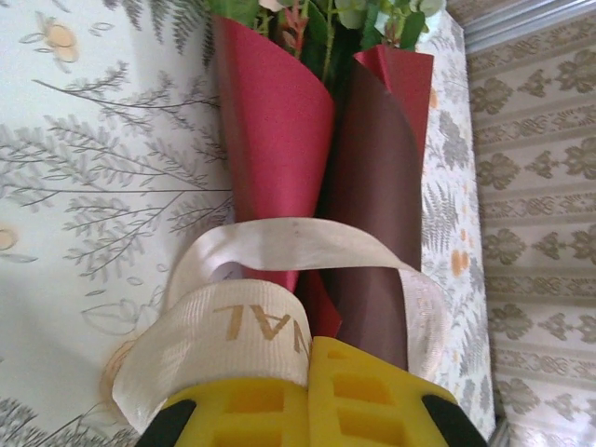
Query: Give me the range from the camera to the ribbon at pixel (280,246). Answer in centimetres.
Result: 16.9cm.
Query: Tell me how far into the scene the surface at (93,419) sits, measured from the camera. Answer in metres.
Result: 0.164m.
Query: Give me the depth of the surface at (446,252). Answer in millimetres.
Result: 508mm.
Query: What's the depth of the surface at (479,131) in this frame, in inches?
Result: 27.2in.
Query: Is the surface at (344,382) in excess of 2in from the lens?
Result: Yes.
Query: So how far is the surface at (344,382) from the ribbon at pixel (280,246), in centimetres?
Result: 10.2cm.
